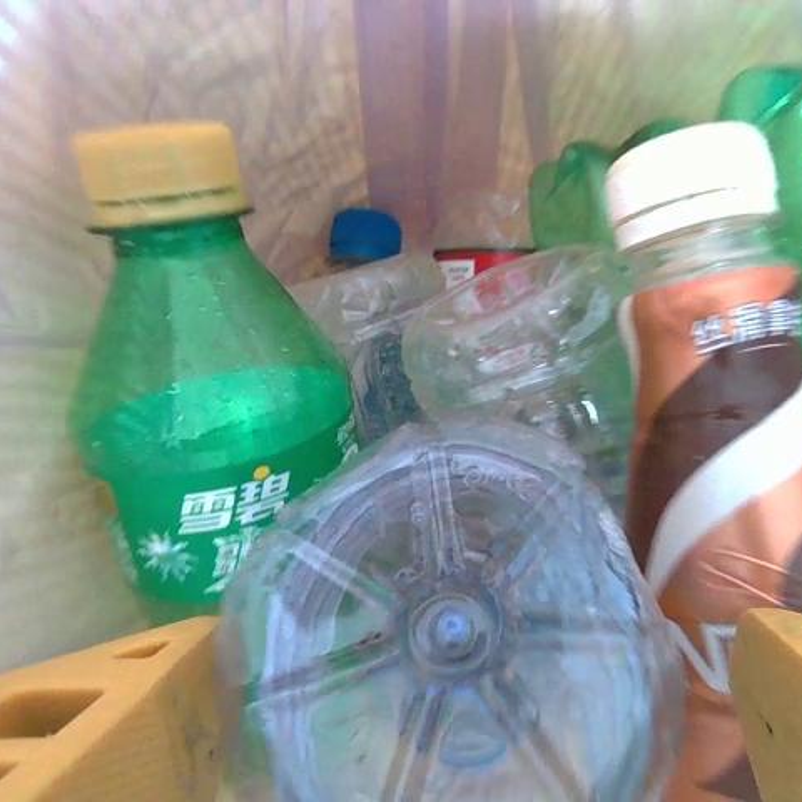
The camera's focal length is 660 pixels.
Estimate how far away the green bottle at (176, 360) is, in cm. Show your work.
True size ≈ 4.7 cm
Edge pixels: (73, 400), (302, 313)
Size in the image = √((302 − 73)² + (400 − 313)²) = 245 px
Depth = focal length × true size / size in the image = 660 × 4.7 / 245 = 12.7 cm
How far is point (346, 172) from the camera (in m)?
0.233
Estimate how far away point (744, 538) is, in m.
0.116
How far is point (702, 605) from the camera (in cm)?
12.0
